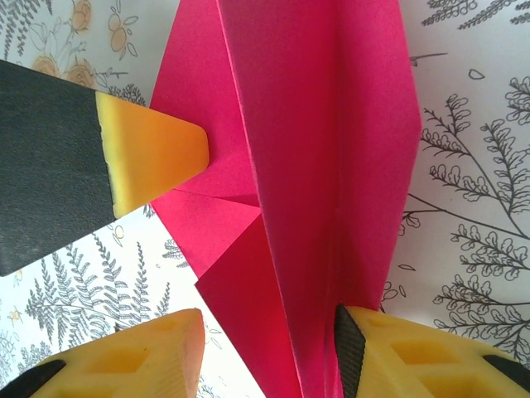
Q1. How far are you from the paper at pixel (323, 166)? Measure from the fingertips. A rough figure will do. Write numbers in words.
A1. five centimetres

